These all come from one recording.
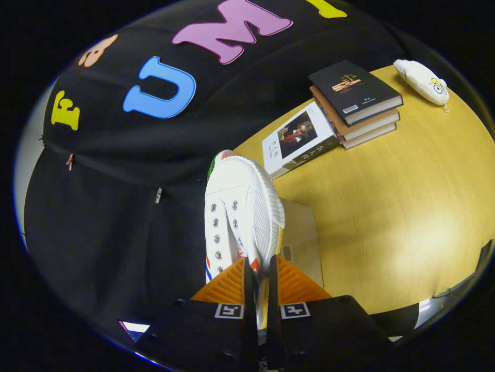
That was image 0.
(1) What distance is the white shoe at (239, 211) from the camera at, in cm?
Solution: Around 14.8 centimetres
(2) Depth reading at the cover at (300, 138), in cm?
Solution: Around 46.0 centimetres
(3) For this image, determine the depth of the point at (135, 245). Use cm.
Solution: Around 78.8 centimetres
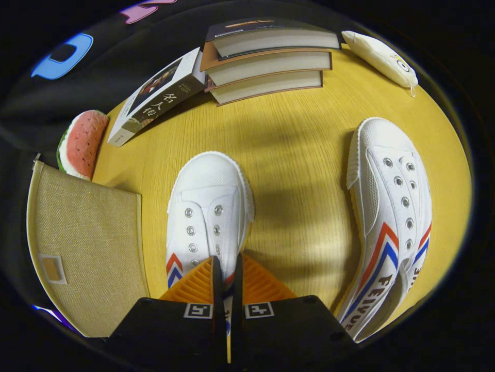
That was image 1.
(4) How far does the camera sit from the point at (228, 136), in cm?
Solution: Around 21.4 centimetres
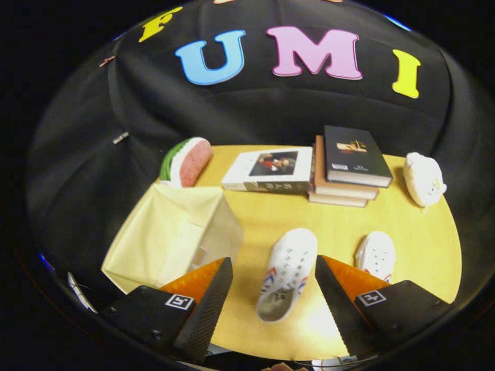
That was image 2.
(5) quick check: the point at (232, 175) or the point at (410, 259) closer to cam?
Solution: The point at (410, 259)
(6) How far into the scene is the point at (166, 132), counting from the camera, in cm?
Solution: Around 87.1 centimetres
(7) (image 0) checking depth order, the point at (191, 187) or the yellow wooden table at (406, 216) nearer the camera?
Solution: The yellow wooden table at (406, 216)
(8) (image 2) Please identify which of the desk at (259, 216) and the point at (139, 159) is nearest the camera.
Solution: The desk at (259, 216)
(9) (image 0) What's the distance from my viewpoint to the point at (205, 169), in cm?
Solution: Around 106.2 centimetres
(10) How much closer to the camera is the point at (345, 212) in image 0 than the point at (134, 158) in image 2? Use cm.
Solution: 55.7 centimetres
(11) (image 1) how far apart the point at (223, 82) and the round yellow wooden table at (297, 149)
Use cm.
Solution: Around 14.3 centimetres
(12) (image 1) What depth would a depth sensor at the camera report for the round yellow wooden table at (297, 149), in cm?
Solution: Around 18.1 centimetres
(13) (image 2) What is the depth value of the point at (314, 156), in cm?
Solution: Around 47.8 centimetres
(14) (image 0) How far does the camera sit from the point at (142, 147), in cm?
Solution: Around 81.4 centimetres
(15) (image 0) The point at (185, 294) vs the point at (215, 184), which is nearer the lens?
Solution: The point at (215, 184)
